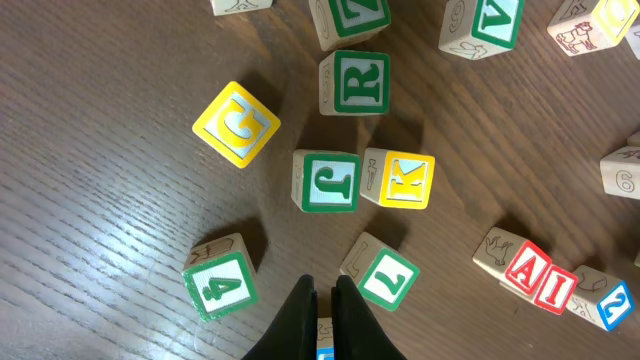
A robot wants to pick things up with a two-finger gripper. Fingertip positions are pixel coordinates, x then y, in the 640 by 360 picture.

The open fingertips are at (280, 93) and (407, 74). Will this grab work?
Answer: Yes

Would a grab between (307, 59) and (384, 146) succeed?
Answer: No

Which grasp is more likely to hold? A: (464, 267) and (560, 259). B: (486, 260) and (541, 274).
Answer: A

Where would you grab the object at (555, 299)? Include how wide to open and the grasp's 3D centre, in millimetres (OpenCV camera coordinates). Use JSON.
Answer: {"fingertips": [[494, 298], [534, 236]], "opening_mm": 54, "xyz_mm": [140, 64, 234]}

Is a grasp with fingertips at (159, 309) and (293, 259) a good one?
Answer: Yes

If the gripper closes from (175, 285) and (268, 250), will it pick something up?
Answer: Yes

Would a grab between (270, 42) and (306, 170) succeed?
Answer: No

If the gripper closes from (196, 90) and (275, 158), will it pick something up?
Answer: Yes

